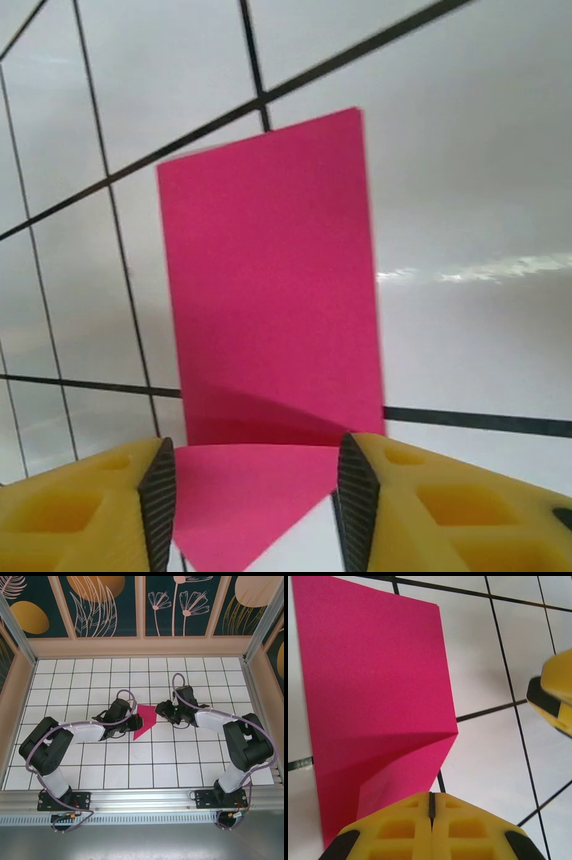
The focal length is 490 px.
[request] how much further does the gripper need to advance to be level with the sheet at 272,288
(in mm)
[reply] 78 millimetres
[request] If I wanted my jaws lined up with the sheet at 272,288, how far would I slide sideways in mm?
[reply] 6 millimetres to the right
